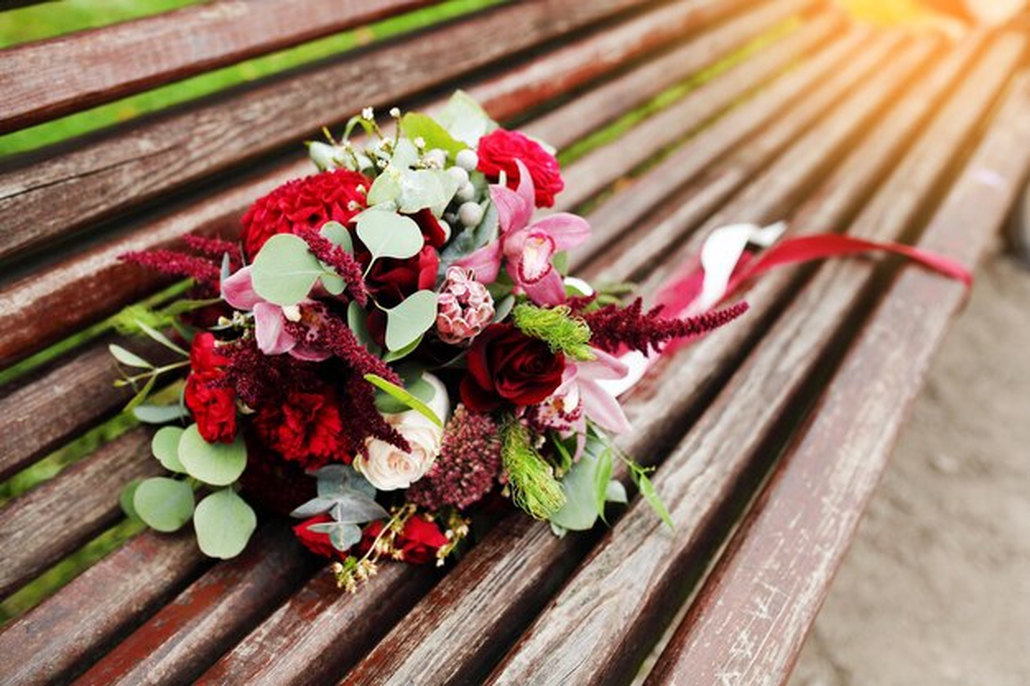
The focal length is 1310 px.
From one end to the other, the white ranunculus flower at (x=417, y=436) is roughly 6.3 centimetres.
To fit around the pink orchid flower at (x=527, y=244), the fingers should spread 7.7 centimetres.
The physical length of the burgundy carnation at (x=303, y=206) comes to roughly 7.5 centimetres.
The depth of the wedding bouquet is 67.7 centimetres.
